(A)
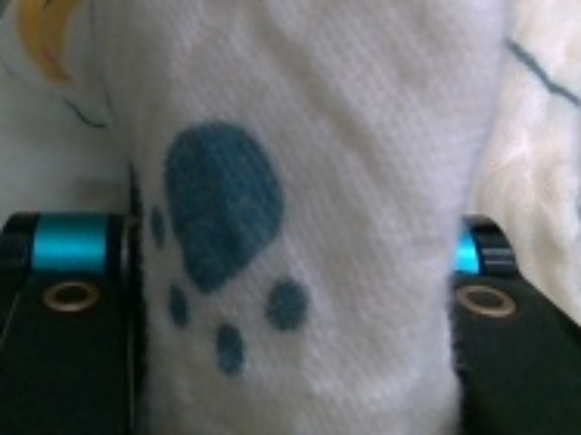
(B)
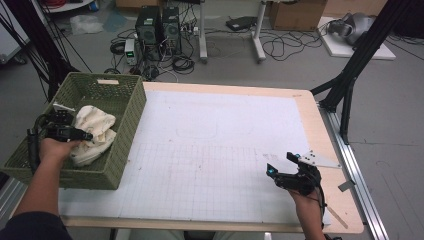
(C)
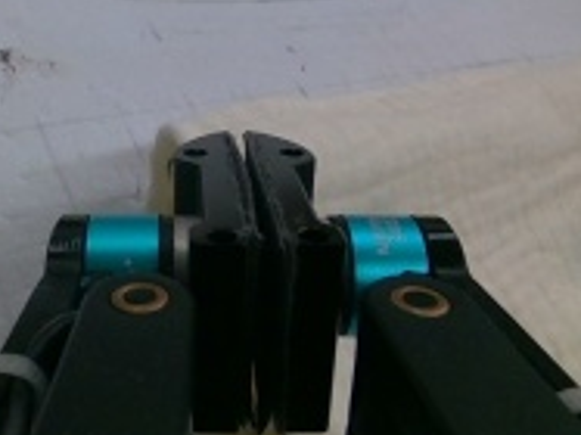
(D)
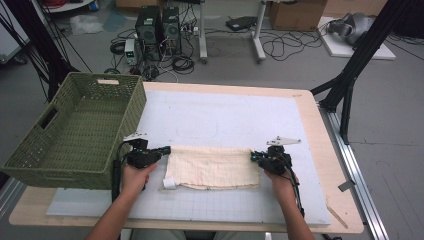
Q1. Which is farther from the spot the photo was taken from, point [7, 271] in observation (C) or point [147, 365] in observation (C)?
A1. Point [7, 271] in observation (C)

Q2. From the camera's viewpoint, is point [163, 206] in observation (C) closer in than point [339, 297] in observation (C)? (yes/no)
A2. No

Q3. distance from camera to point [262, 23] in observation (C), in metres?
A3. 0.191 m

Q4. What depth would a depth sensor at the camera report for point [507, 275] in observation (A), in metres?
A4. 0.093 m

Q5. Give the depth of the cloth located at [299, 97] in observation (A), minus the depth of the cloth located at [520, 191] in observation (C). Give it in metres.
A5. -0.156 m

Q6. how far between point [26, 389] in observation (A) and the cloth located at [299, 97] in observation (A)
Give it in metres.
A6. 0.036 m

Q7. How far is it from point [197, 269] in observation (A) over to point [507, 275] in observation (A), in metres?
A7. 0.047 m

